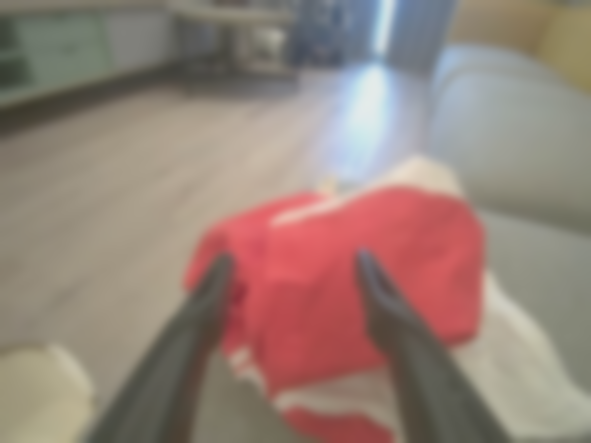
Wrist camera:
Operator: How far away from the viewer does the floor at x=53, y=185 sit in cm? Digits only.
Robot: 104.5
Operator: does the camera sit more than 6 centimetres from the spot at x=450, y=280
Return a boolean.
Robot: true
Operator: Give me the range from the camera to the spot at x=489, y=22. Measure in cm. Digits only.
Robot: 222.8
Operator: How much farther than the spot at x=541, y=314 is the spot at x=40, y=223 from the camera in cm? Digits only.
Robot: 64.1
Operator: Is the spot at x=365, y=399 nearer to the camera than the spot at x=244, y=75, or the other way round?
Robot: spot at x=365, y=399
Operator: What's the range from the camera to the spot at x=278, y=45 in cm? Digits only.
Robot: 308.4
